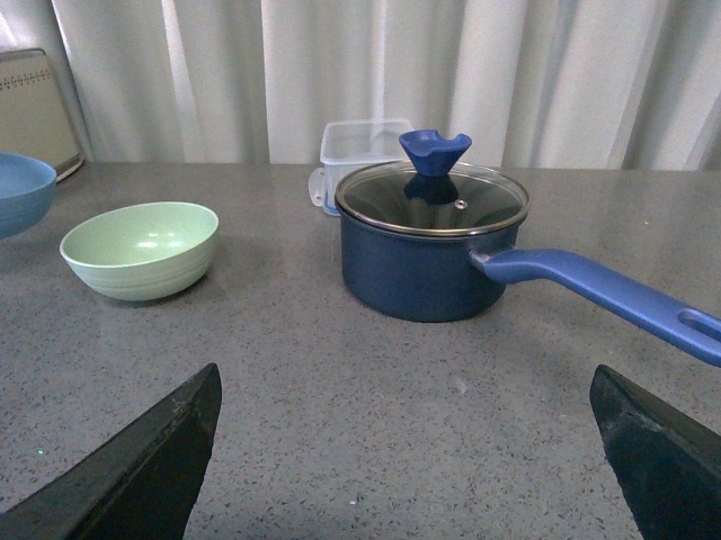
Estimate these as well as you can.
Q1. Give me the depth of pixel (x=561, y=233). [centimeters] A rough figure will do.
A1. 54 centimeters from the camera.

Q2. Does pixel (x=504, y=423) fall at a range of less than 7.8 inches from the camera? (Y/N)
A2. N

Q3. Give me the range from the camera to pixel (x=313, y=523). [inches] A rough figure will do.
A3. About 9 inches from the camera.

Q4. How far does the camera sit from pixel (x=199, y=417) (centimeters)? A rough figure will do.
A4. Its depth is about 9 centimeters.

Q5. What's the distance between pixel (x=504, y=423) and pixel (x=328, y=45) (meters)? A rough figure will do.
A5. roughly 0.61 meters

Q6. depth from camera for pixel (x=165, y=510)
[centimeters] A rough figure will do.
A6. Depth: 8 centimeters.

